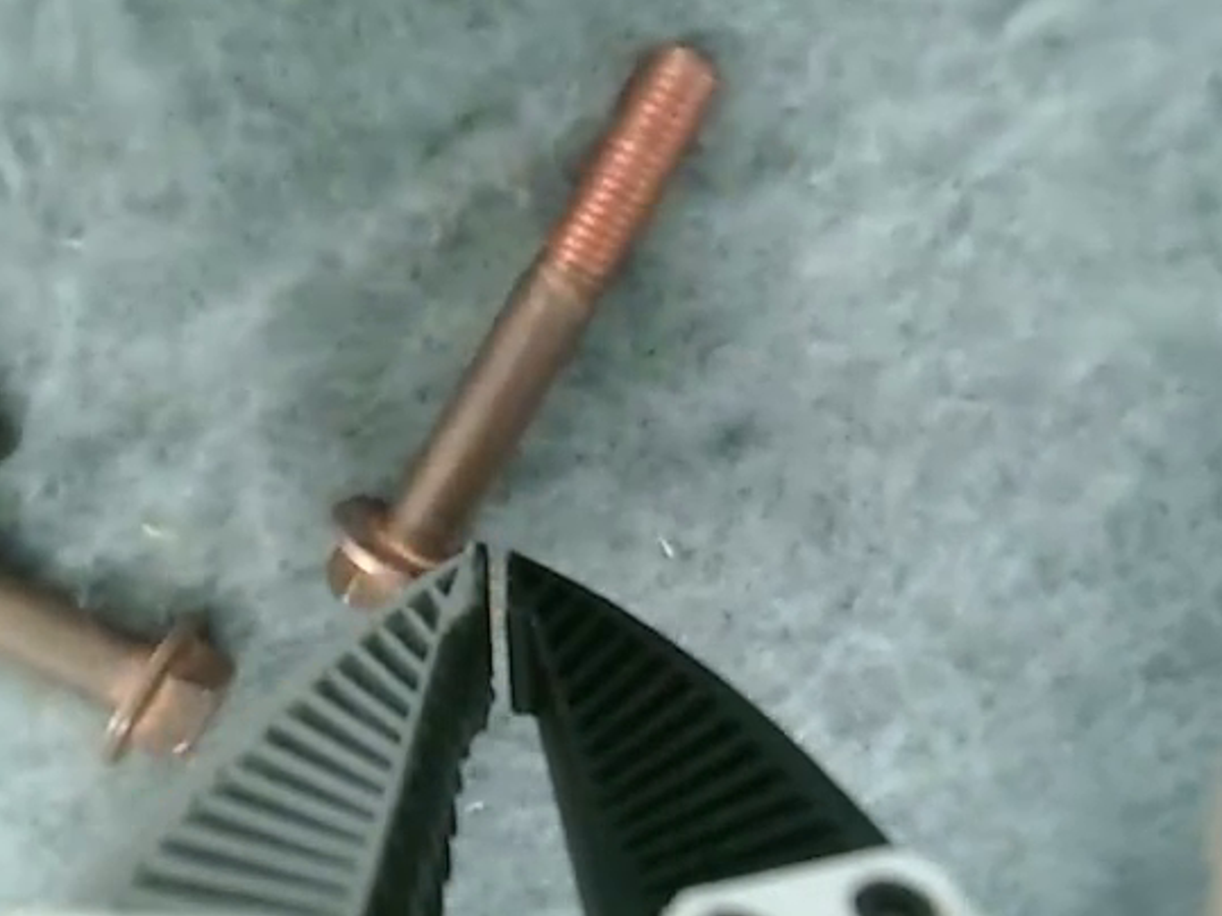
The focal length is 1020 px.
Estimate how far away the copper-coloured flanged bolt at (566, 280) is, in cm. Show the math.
Physical span ≈ 8.0 cm
Edges: (347, 601), (712, 68)
Span in the image = √((712 - 347)² + (601 - 68)²) = 646 px
Depth = focal length × physical span / span in the image = 1020 × 8.0 / 646 = 12.6 cm
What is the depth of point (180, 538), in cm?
13.8
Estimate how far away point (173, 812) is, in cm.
8.6
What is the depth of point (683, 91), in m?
0.115
